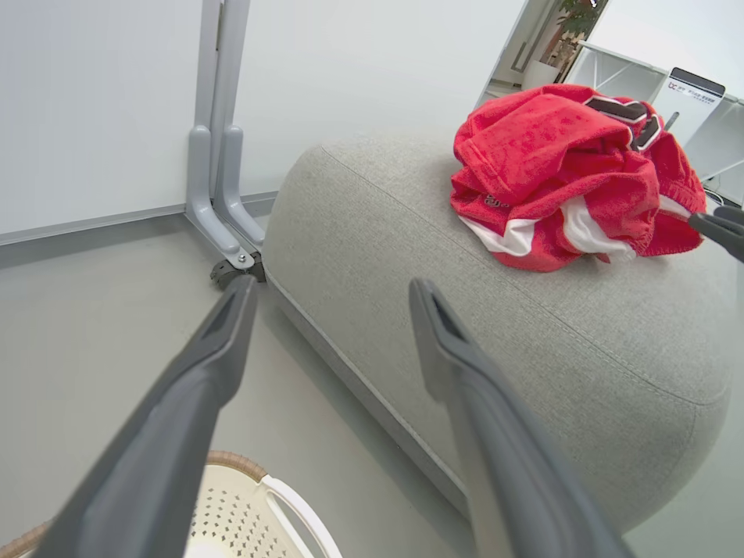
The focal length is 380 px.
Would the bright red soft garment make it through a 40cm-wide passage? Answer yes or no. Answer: Yes
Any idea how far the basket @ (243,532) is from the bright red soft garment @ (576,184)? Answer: 44.3cm
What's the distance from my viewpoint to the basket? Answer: 37.0cm
